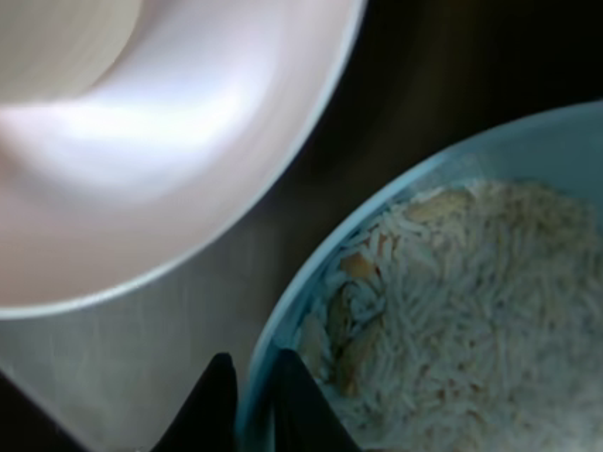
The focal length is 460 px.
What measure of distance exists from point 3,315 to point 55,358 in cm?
5.9

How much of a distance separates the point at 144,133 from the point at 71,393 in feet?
0.251

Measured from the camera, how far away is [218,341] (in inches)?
4.84

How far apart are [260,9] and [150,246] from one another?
0.211ft

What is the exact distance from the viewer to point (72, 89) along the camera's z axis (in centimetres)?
11.0

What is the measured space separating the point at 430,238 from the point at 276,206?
0.127 feet

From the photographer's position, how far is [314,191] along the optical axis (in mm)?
118

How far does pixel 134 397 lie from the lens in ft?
0.408

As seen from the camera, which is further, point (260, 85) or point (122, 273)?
point (260, 85)

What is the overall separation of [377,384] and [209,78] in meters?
0.087

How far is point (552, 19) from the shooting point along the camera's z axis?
115mm

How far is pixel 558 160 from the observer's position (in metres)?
0.113

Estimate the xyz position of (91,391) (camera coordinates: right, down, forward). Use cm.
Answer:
(-6.0, 4.7, 12.4)

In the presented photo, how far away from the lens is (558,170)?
115 mm

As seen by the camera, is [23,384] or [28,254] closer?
[28,254]

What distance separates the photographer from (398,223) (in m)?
0.116

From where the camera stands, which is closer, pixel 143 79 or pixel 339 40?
pixel 339 40

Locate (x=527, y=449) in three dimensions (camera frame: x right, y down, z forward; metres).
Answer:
(0.058, 0.058, 0.125)

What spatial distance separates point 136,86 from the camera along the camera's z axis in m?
0.111

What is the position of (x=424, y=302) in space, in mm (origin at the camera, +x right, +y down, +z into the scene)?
(30, 19, 118)

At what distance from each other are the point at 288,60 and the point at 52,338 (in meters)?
0.098
